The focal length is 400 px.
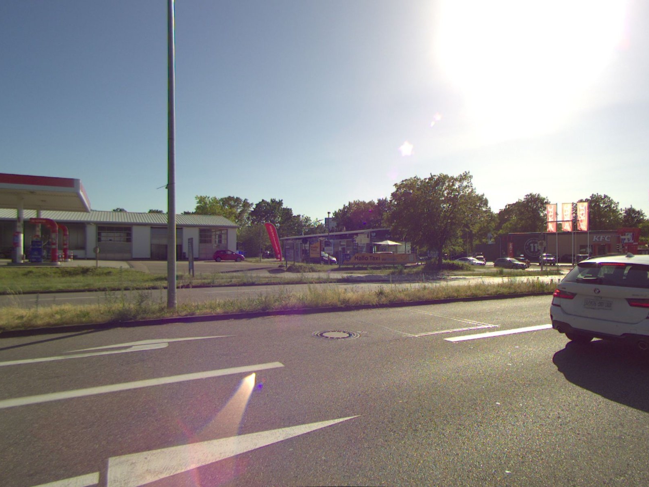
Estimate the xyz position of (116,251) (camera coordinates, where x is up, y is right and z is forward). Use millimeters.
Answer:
(-998, -26036, 51567)

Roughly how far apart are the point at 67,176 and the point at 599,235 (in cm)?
8227

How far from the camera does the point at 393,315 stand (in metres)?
8.54

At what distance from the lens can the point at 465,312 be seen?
359 inches

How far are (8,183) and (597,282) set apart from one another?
33543 mm

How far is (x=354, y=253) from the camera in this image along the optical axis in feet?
121

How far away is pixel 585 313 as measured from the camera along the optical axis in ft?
18.0

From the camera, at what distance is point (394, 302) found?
10533mm

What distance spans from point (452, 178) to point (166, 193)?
99.9ft

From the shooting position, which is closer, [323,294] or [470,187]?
[323,294]

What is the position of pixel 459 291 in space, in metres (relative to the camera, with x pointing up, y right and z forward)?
(-1.41, 4.16, 12.05)

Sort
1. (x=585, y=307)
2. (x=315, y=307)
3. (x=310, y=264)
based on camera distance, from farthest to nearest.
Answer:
(x=310, y=264) > (x=315, y=307) > (x=585, y=307)

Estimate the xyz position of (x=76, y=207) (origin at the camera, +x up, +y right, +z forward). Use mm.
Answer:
(3549, -25580, 42816)

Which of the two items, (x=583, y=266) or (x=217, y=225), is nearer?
(x=583, y=266)

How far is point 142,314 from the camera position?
26.0 feet

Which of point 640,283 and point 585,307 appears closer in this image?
point 640,283

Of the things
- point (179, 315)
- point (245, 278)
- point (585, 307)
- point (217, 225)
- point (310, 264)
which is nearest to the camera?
point (585, 307)

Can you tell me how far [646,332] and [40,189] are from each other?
36.1m

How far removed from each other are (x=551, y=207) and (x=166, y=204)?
61.5 metres

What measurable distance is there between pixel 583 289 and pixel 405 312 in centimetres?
421

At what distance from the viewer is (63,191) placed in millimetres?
31573

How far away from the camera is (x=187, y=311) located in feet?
27.2

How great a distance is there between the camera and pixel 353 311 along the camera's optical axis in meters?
9.48
